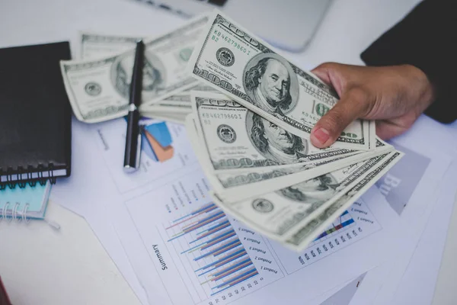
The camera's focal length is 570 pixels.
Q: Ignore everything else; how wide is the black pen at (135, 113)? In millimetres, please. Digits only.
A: 9
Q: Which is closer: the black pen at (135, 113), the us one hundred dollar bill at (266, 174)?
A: us one hundred dollar bill
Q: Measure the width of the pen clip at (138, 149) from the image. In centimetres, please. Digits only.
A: 0.4
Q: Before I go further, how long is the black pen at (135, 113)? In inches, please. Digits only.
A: 5.1
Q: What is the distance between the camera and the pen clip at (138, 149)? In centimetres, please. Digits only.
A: 56.8
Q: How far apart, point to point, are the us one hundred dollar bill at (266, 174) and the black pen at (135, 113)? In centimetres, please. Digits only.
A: 15.8
